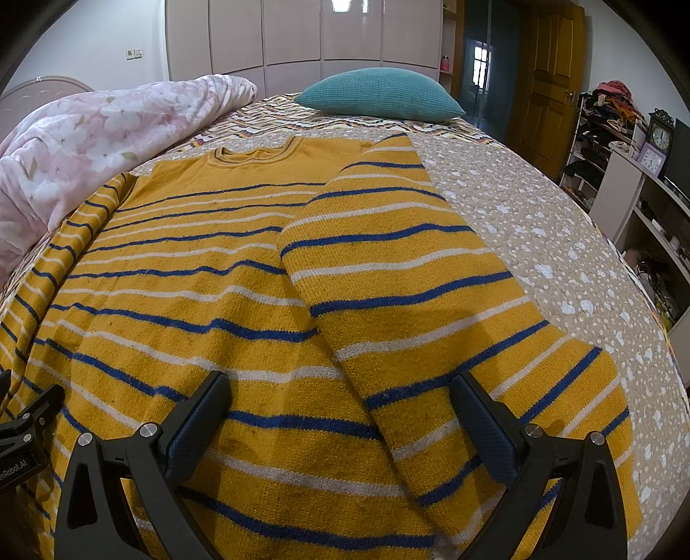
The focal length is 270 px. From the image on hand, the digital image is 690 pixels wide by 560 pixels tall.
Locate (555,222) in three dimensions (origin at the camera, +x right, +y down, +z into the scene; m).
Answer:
(0.237, -0.082, 0.211)

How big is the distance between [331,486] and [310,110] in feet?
2.855

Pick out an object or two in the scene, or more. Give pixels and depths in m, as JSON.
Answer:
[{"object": "teal pillow", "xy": [378, 95], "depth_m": 0.494}, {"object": "bed", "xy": [539, 224], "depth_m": 0.204}]

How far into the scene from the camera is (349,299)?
0.111 metres

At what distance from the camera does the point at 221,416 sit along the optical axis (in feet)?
0.293

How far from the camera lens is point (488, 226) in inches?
7.79

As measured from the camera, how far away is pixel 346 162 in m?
0.267

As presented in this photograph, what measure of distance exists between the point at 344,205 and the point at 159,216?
0.664 ft

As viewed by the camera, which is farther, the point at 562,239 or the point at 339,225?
the point at 562,239

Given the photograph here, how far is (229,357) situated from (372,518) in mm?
89

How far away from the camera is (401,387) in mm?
91

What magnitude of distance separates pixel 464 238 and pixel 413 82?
59.0 centimetres

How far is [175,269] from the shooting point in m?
0.157

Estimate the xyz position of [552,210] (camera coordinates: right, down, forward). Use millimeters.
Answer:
(256, -103, 230)

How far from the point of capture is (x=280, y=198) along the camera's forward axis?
0.214 metres

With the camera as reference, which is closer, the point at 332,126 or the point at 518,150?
the point at 332,126

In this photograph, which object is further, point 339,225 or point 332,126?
point 332,126

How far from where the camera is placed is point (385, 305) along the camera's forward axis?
112 mm
